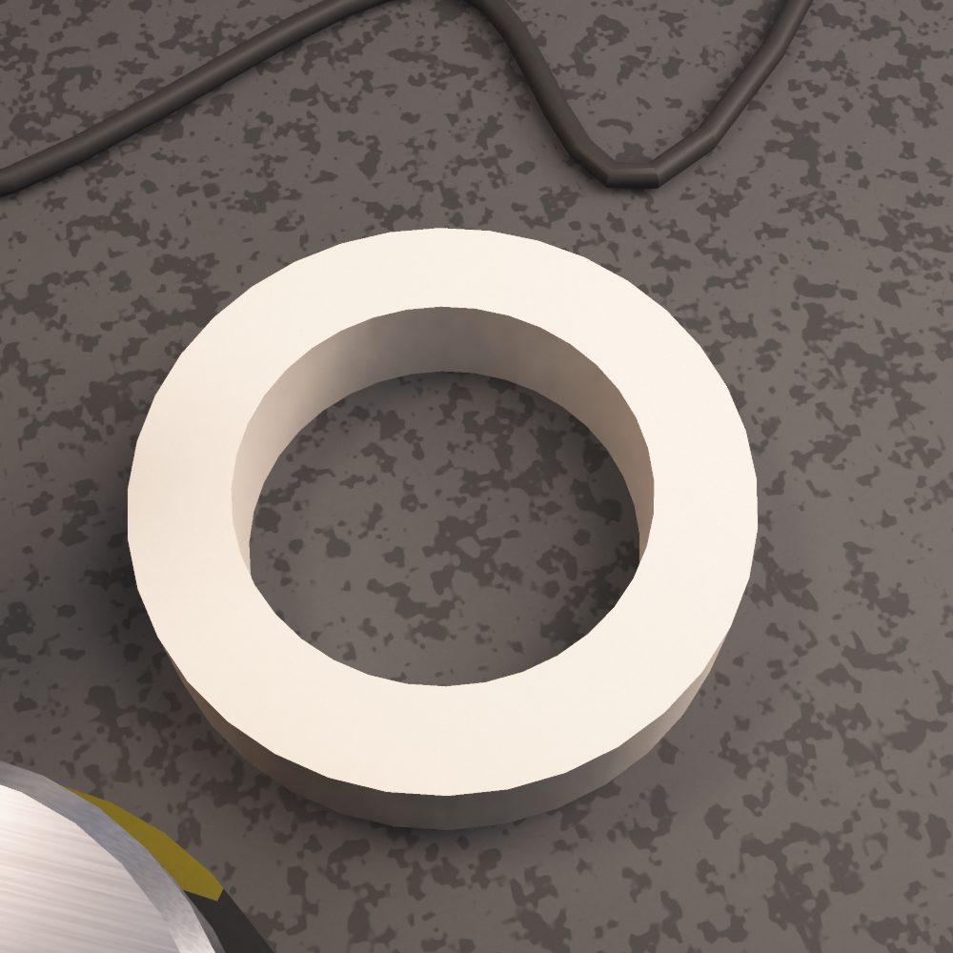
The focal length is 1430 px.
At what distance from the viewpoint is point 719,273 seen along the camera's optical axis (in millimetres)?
308

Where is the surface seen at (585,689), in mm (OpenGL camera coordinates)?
(18, -36, -240)

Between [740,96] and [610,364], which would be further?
[740,96]

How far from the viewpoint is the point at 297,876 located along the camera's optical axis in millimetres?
250

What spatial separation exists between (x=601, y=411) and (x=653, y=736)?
65mm

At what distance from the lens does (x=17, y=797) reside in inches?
4.24

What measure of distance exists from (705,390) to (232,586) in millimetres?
94

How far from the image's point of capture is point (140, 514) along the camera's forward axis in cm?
25.5

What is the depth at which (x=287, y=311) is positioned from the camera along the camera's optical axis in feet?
0.899

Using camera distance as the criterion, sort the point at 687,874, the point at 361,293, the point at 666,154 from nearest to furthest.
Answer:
the point at 687,874 < the point at 361,293 < the point at 666,154

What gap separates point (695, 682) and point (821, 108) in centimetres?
15.2

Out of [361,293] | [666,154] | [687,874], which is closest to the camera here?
[687,874]

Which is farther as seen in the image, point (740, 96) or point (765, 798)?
point (740, 96)

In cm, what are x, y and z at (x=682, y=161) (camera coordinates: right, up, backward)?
(4.5, 6.9, -31.5)

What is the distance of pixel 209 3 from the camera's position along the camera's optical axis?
0.342 m

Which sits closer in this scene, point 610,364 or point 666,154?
point 610,364

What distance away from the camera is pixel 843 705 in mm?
264

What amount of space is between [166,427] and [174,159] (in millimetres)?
86

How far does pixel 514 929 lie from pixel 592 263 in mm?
125

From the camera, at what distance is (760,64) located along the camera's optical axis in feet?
1.072

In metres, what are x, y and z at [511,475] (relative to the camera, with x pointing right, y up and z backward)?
(0.007, 0.000, -0.286)

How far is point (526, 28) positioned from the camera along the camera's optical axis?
1.093 feet

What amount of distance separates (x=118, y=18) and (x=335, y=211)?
0.255ft
